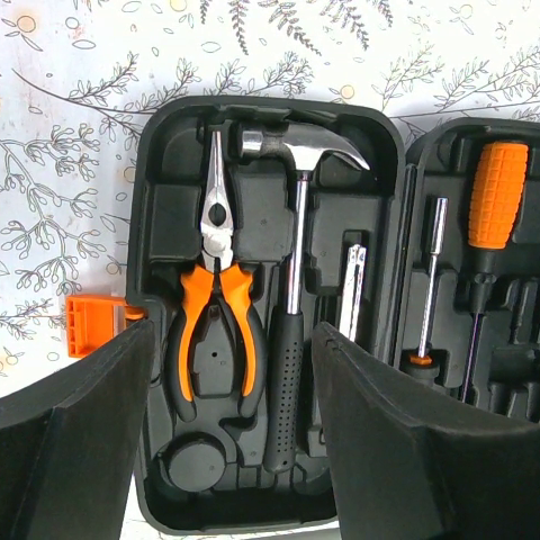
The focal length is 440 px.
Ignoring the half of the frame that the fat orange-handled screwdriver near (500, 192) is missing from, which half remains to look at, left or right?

Right.

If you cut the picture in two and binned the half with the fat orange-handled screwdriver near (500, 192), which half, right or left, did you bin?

Right.

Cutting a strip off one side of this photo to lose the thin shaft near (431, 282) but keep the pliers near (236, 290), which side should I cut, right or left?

Right.

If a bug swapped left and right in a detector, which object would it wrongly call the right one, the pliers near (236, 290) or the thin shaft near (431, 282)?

The pliers.

